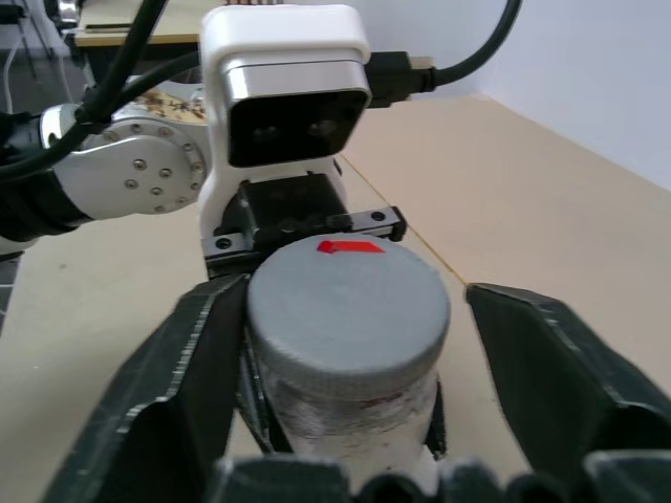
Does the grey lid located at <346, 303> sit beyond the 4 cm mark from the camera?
yep

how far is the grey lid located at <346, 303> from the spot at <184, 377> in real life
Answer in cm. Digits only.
4

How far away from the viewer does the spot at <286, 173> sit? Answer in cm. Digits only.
15

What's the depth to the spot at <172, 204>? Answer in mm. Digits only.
215

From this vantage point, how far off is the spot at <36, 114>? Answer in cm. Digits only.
19

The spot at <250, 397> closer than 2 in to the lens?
nope

